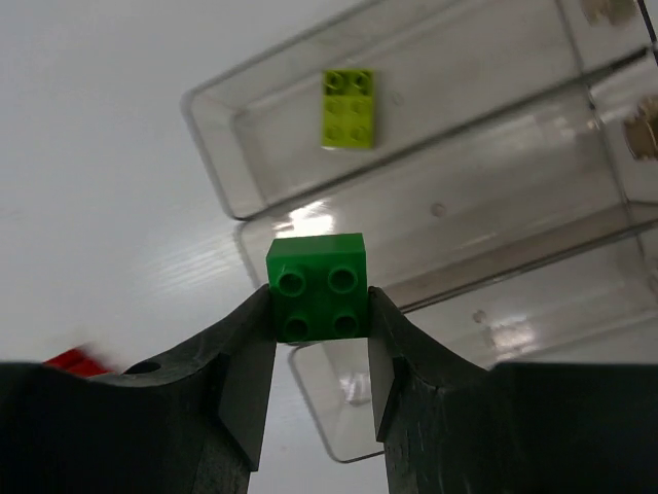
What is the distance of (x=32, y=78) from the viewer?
30.4 centimetres

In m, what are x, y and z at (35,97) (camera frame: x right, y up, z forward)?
(-0.232, 0.112, 0.306)

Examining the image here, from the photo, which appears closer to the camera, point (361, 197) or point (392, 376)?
point (392, 376)

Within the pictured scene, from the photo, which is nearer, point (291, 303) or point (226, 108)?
point (291, 303)

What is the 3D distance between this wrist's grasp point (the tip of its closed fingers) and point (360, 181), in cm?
14.2

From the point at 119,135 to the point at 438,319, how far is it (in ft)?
0.883

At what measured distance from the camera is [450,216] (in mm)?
269

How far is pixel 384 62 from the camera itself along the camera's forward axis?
0.263 meters

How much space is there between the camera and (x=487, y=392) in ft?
0.121

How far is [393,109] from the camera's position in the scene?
266mm

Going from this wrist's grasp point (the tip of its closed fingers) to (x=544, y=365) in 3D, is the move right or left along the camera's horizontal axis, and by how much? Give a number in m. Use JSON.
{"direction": "right", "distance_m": 0.023}

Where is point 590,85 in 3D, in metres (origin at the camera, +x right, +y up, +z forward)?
(0.154, 0.097, 0.244)

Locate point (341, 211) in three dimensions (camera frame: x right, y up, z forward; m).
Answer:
(0.003, 0.023, 0.281)

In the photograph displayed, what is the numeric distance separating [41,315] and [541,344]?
389mm

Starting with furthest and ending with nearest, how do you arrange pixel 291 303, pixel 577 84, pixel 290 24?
pixel 290 24 > pixel 577 84 > pixel 291 303

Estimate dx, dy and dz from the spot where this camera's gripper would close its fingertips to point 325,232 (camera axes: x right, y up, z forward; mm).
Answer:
(-3, 27, 135)

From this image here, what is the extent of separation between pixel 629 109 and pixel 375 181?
15.2cm

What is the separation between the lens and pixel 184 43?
0.927 feet

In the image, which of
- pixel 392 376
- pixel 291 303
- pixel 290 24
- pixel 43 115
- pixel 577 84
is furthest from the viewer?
pixel 43 115

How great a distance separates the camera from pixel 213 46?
280 mm

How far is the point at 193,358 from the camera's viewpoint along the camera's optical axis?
8.1 cm

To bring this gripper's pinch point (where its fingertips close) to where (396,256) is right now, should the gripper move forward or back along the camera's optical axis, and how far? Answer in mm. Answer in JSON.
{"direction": "forward", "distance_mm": 130}

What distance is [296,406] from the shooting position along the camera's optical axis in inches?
12.07

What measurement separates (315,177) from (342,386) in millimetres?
154

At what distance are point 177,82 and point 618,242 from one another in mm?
317

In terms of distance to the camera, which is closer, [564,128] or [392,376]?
[392,376]

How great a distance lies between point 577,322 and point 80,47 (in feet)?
1.319
